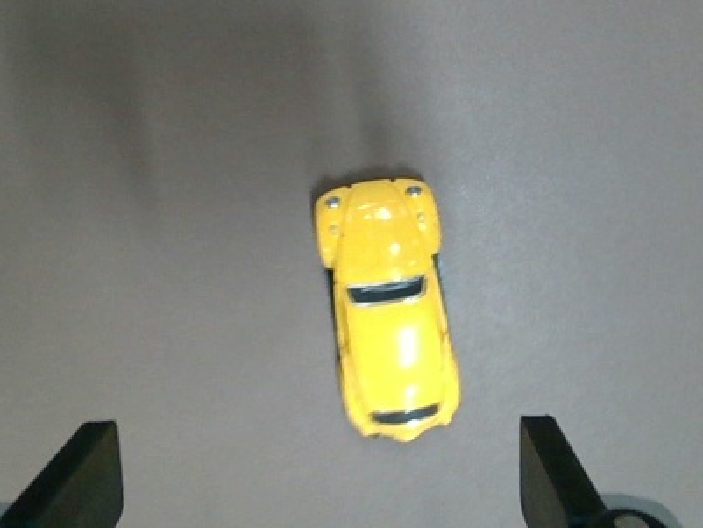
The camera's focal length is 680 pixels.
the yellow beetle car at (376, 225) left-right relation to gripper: right
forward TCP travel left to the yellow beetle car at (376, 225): 7 cm
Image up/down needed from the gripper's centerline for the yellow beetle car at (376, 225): up
